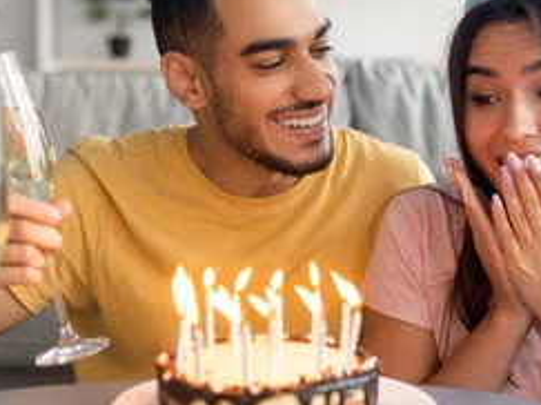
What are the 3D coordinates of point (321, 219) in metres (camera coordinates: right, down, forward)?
(0.07, 0.02, 1.58)

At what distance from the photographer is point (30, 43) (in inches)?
223

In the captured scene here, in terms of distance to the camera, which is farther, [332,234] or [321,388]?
[332,234]

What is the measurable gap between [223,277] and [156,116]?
56.6 inches

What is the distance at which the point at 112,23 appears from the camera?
5.56m

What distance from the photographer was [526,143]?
1.31 metres

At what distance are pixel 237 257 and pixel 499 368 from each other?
0.44 m

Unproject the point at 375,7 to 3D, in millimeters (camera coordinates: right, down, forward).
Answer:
(465, -865, 5502)

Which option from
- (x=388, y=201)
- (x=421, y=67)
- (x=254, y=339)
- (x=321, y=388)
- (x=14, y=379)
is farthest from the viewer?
(x=421, y=67)

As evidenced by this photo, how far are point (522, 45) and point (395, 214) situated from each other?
0.24 metres

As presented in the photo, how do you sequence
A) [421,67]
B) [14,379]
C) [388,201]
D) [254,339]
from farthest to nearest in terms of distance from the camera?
[421,67], [14,379], [388,201], [254,339]

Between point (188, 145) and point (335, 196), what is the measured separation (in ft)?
0.71

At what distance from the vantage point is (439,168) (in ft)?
9.38

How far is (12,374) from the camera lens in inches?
99.3

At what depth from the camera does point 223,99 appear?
5.20 feet

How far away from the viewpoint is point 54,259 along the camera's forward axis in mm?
1571

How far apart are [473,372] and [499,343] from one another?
40mm

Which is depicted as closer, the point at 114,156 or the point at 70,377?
the point at 114,156

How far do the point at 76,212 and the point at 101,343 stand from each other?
27 cm

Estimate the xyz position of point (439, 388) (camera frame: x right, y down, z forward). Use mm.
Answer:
(152, 167, 1109)

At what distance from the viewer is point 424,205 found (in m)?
1.42

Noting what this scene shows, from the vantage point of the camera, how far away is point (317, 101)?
4.96 feet

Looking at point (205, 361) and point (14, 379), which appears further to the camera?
point (14, 379)
